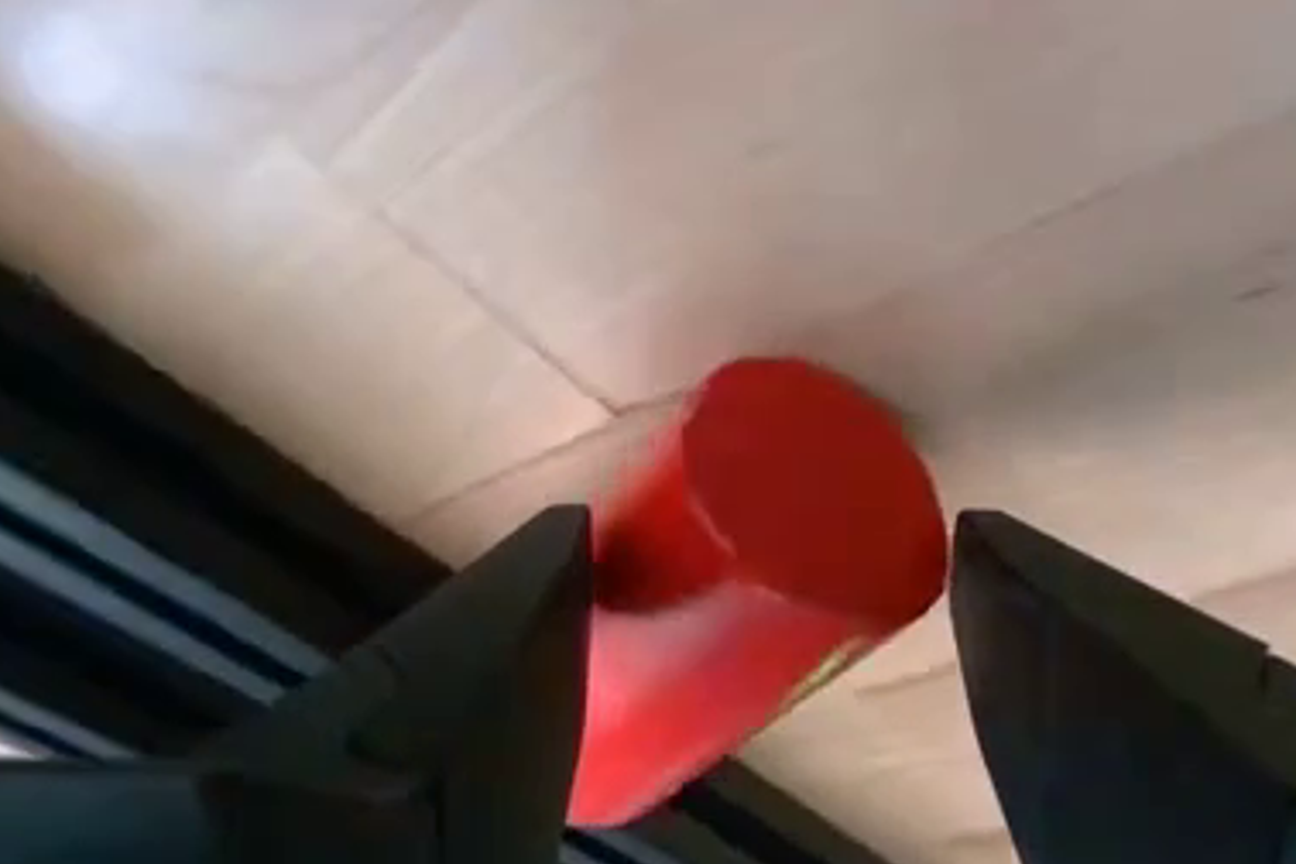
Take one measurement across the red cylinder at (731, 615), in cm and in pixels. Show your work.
Real size ~ 2.8 cm
Edges: (627, 471), (794, 701)
Apparent size = sqrt((794 - 627)**2 + (701 - 471)**2) = 284 px
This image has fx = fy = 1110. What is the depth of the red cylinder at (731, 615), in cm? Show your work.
Depth = focal length * real size / apparent size = 1110 * 2.8 / 284 = 10.9 cm
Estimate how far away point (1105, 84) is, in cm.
8.7
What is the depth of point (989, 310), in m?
0.105
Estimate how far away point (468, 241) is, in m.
0.109
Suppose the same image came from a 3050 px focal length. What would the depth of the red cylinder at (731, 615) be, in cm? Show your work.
Depth = focal length * real size / apparent size = 3050 * 2.8 / 284 = 30.1 cm
